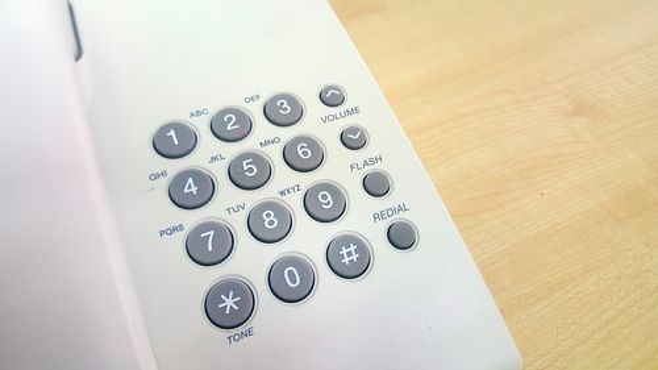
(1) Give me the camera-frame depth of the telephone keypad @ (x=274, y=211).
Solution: 241 millimeters
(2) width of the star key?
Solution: 13 millimeters
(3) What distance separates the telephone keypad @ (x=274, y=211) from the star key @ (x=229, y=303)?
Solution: 27 millimeters
